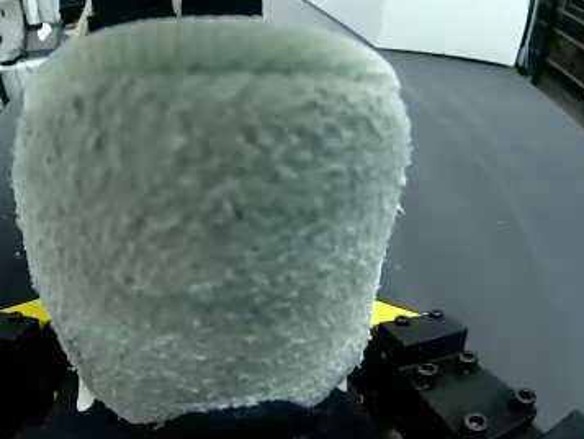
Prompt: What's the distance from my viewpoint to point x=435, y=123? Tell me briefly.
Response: 26.8cm, roughly.

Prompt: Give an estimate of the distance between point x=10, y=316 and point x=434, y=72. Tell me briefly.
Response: Straight line: 43.4cm.

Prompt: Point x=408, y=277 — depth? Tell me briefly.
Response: 15.6cm or so.

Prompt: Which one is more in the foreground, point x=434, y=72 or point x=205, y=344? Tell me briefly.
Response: Point x=205, y=344, by the look of it.

